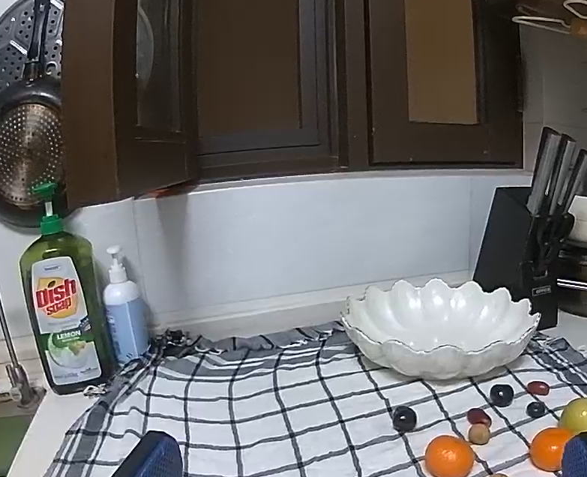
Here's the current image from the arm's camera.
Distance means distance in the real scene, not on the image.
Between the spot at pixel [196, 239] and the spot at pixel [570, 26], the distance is 70.6 centimetres.
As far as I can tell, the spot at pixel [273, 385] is 58.6 centimetres from the camera.
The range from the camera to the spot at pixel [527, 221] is 63.0 centimetres.
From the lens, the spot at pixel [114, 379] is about 62.3 centimetres away.
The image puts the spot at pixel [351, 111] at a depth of 81.5 centimetres.
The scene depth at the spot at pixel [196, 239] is 72.5 centimetres.
